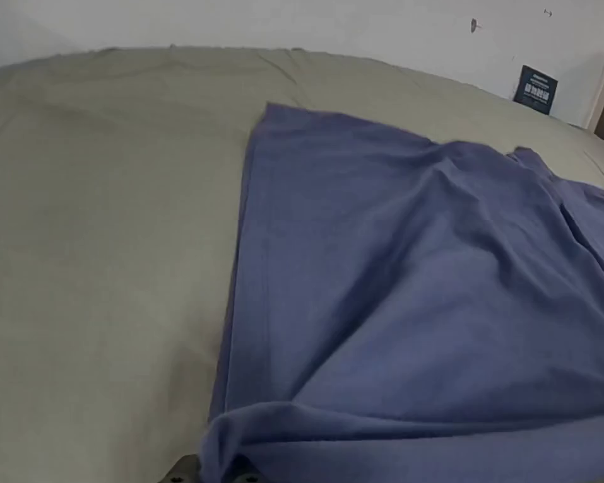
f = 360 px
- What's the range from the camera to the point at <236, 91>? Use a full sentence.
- The camera is separated from the point at <236, 91> by 0.525 m.
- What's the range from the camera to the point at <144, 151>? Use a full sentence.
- The camera is separated from the point at <144, 151> by 0.353 m.
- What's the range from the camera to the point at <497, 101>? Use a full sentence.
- The camera is separated from the point at <497, 101> by 0.860 m.
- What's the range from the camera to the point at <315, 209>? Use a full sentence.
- The camera is separated from the point at <315, 209> by 0.303 m.
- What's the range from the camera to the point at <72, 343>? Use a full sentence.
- The camera is separated from the point at <72, 343> by 0.178 m.
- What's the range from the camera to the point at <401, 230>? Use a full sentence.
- The camera is separated from the point at <401, 230> by 0.292 m.
